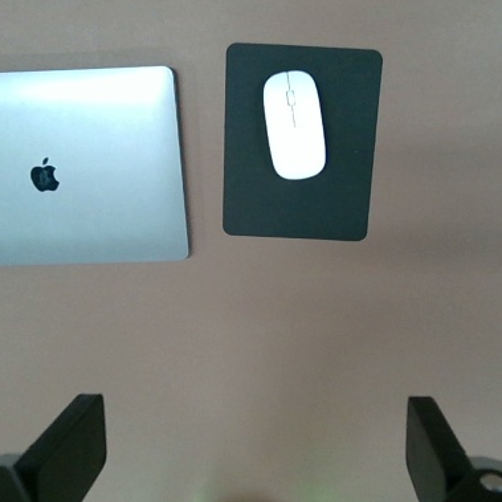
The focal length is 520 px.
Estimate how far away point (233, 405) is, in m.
0.64
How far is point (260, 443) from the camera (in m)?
0.66
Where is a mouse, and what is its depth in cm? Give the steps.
Position in the image: (290, 93)
Endpoints: (288, 72), (301, 178)
Size in the image = √((301 − 288)² + (178 − 72)²) = 107 px
Physical size ≈ 11.0 cm
Depth = focal length × physical size ÷ size in the image = 520 × 11.0 ÷ 107 = 53.5 cm
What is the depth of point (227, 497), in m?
0.68
